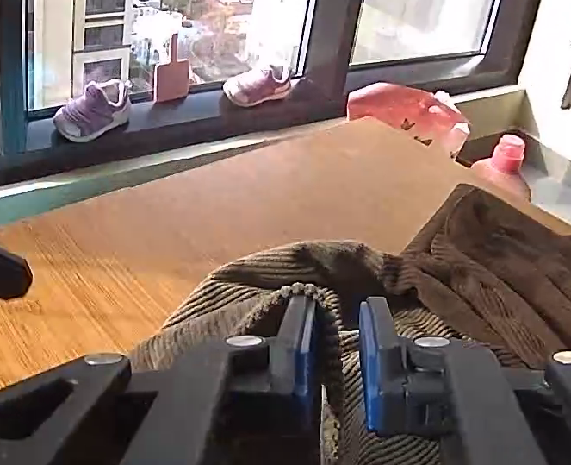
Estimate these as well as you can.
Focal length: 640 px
Q: How far apart are point (24, 168) and point (260, 183) in real space, point to point? Measure in metres. Answer in JSON.
A: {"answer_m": 0.68}
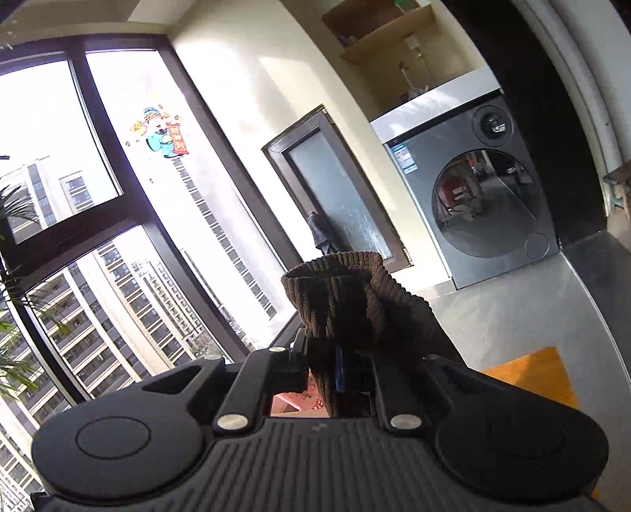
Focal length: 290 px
Q: How far apart are point (235, 249) and point (189, 201) in real space, point to point? Measure in metres. Answer in JSON.
A: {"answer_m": 0.38}
